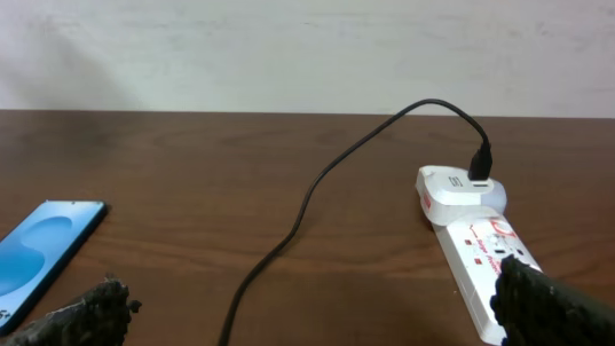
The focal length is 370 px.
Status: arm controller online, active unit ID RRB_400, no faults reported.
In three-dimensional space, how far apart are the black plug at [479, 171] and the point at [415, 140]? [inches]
That's roughly 8.1 inches.
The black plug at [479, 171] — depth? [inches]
It's roughly 13.2 inches from the lens.
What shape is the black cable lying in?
A long curve
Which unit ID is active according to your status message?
The active unit ID is RRB_400.
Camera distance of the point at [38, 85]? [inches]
The point at [38, 85] sits about 23.9 inches away.
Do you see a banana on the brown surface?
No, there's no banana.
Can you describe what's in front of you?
I see a brown wooden surface against a pale wall, with a white power strip that has a black cable plugged into it, a blue and black flat object on the left, and dark gripper fingertips at the lower edges.
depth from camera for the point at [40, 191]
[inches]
That's 16.3 inches.
